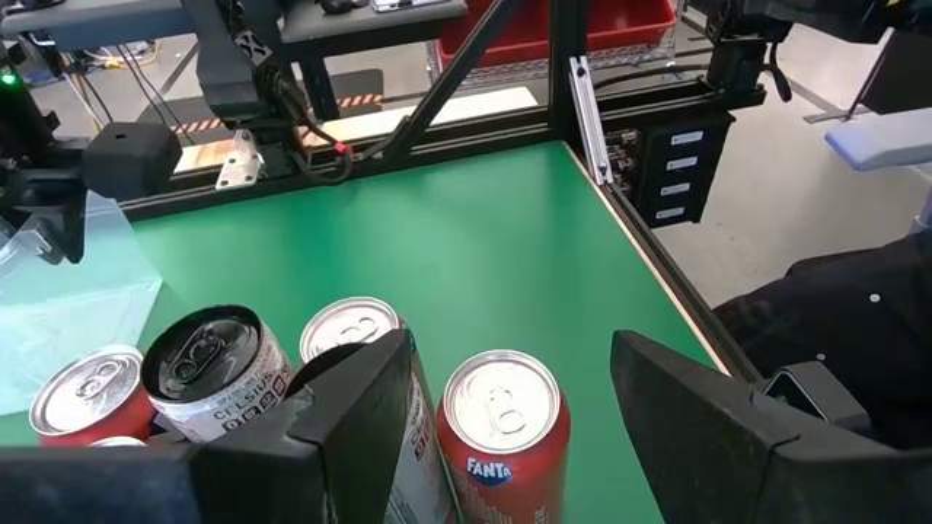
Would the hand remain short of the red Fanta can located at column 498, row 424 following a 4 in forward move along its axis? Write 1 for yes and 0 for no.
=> 0
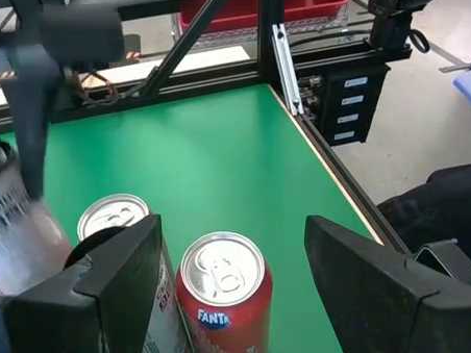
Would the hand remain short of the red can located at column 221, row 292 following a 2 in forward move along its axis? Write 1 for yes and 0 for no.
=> 1
